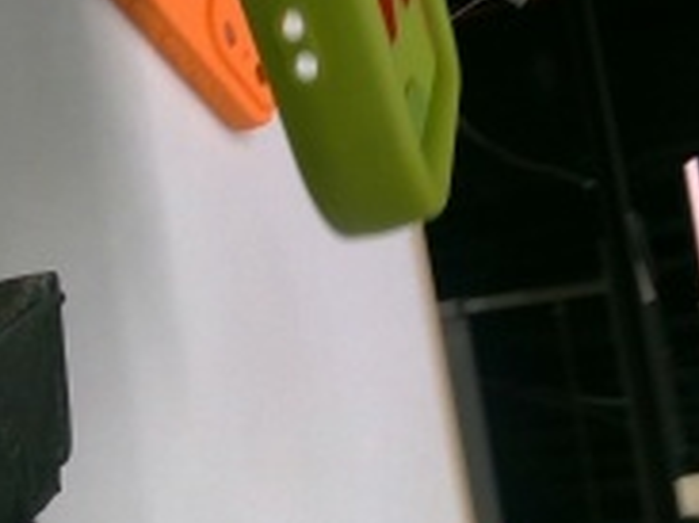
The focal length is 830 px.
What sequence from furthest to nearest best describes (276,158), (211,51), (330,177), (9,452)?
(276,158)
(211,51)
(330,177)
(9,452)

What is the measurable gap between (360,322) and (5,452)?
0.949 ft

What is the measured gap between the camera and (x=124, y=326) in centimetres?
20.8

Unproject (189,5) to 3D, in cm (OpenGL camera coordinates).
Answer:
(-4.6, 7.4, -23.9)

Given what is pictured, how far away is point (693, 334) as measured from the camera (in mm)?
1535

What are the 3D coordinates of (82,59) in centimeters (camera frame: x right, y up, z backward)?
(-6.7, 5.1, -20.8)

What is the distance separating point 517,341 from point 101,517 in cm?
181.1

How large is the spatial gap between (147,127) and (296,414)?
0.374 ft

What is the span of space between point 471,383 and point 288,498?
1769 millimetres

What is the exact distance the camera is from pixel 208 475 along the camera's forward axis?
0.233 m

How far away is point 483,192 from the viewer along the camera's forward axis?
174.2 centimetres

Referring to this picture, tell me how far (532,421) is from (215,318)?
1829 mm

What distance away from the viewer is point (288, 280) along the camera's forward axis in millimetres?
300

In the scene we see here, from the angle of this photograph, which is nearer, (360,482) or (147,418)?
(147,418)

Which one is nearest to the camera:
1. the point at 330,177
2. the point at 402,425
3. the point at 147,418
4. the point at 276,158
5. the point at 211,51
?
the point at 330,177

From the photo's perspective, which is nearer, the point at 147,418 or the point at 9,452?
the point at 9,452

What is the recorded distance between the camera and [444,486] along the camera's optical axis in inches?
17.20

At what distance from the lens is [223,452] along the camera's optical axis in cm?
24.2

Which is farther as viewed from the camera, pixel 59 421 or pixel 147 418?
pixel 147 418

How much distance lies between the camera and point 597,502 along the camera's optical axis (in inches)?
77.05

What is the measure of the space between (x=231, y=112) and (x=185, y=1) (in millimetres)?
40

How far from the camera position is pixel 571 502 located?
1.980 metres

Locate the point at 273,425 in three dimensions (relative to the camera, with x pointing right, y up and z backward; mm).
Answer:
(-25, -53, -273)
